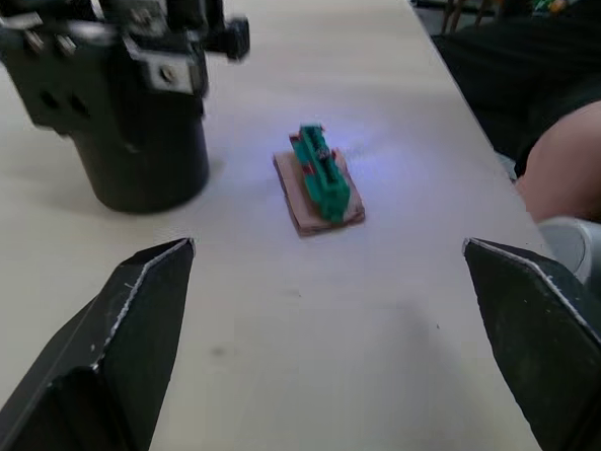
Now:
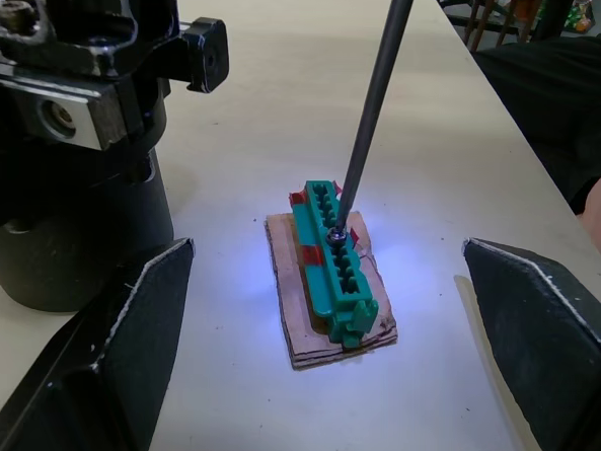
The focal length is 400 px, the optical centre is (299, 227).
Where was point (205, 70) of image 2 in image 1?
[238, 46]
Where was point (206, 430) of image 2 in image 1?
[248, 268]
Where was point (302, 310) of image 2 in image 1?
[303, 204]
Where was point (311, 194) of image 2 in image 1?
[304, 134]
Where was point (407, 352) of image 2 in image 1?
[374, 227]
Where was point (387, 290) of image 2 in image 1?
[358, 190]
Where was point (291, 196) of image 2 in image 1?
[290, 138]
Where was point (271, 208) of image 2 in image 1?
[276, 146]
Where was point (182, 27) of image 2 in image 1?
[223, 20]
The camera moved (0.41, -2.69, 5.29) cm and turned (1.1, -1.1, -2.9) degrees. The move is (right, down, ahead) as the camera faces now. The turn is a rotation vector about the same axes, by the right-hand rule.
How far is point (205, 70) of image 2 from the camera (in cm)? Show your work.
Same point in image 1: (238, 46)
Lens distortion: small
Corrected for the turn = (238, 46) rotated by (-1.1, 1.1, 2.9) degrees = (255, 53)
Parallax in x = 255 − 205 = 50 px
Pixels from centre = 255 − 299 = -44 px
Depth = (focal length × move right − pixels from centre × move ahead) ÷ parallax = (400 × 0.41 − (-44) × 5.29) ÷ 50 = (164 − (-232.76)) ÷ 50 = 396.76 ÷ 50 = 7.9 cm
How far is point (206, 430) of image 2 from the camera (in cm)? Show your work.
Same point in image 1: (248, 268)
Lens distortion: small
Corrected for the turn = (248, 268) rotated by (-1.1, 1.1, 2.9) degrees = (253, 273)
Parallax in y = 273 − 430 = -157 px
Pixels from centre = 273 − 227 = 46 px
Depth = (focal length × move down − pixels from centre × move ahead) ÷ parallax = (400 × (-2.69) − 46 × 5.29) ÷ (-157) = (-1076 − 243.34) ÷ (-157) = -1319.34 ÷ (-157) = 8.4 cm
